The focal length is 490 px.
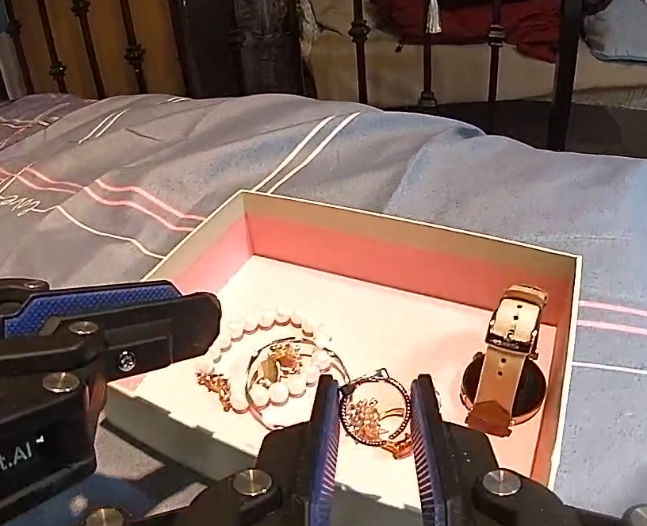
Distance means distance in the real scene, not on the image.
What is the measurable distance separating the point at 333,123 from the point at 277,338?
0.757 feet

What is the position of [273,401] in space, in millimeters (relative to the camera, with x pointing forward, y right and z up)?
(226, -24, -66)

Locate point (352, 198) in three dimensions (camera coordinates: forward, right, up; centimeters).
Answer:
(35.2, 2.1, 4.6)

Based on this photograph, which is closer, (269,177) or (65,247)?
(65,247)

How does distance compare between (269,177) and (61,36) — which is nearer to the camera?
(269,177)

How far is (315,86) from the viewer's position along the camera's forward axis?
1266 mm

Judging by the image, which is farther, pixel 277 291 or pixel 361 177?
pixel 361 177

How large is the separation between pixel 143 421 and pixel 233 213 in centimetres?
14.1

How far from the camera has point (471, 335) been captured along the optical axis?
246mm

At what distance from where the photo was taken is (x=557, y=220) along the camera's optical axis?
304mm

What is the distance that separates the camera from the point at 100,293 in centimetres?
12.8

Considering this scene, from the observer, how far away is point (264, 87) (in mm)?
1906

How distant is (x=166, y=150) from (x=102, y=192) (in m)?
0.081

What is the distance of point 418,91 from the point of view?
3.930ft

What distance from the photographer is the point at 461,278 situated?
0.834ft

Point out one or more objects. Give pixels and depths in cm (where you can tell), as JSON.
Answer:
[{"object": "watch", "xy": [512, 355], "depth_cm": 17.6}, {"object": "thin hoop ring", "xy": [373, 382]}]

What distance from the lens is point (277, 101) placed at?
484 mm

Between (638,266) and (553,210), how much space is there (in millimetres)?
73
